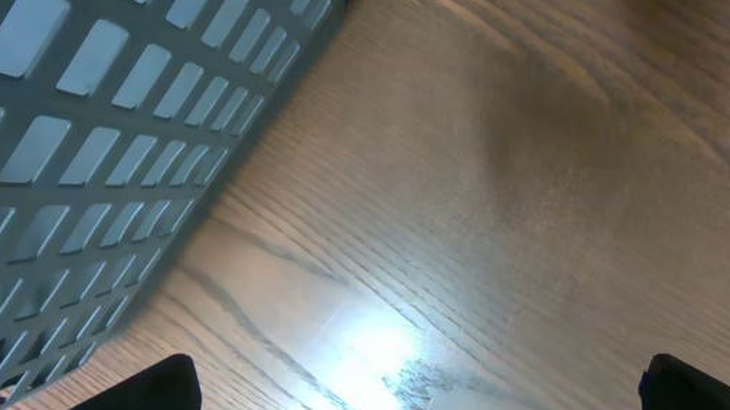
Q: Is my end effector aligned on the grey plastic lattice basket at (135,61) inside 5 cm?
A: No
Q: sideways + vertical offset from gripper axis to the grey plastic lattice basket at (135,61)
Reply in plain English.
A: Go 10 cm left and 5 cm up.
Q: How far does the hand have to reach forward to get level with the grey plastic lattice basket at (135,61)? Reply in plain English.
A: 10 cm forward.
